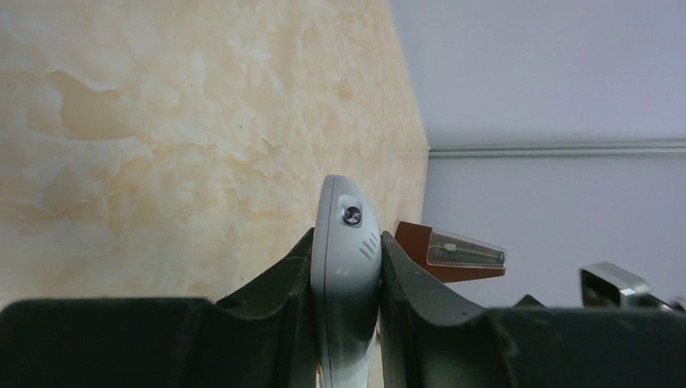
Can you tell how far the remote at pixel (346, 267) is from the camera? Reply in plain English.
Around 9.4 cm.
depth from camera for the spot at pixel (23, 149)
Reply in plain English.
I'd estimate 14.3 cm.
How far away does the spot at pixel (255, 21) sit from the point where this was shot? Reply in plain English.
Roughly 27.7 cm.
Compared with the spot at pixel (395, 158), is the spot at pixel (46, 48) farther from the camera? True or false?
false
Which has the larger distance to the camera, the spot at pixel (329, 69) or the spot at pixel (366, 282)? Reply in plain English.
The spot at pixel (329, 69) is farther.
